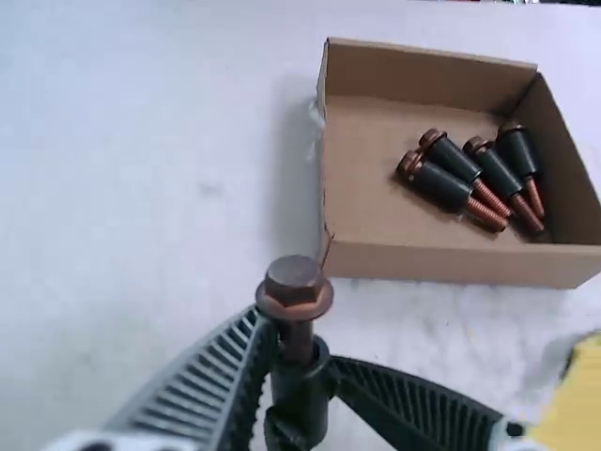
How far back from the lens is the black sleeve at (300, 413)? Approx. 12.8 centimeters.
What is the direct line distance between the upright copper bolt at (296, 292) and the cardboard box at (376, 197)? Approx. 17.0 centimeters.
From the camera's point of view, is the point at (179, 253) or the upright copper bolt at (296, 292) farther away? The point at (179, 253).
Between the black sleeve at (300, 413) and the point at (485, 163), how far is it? Approx. 21.1 centimeters.
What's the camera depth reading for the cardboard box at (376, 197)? Approx. 26.6 centimeters.
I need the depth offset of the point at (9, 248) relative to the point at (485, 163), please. Approx. -5.2 centimeters.
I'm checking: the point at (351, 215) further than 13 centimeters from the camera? Yep.
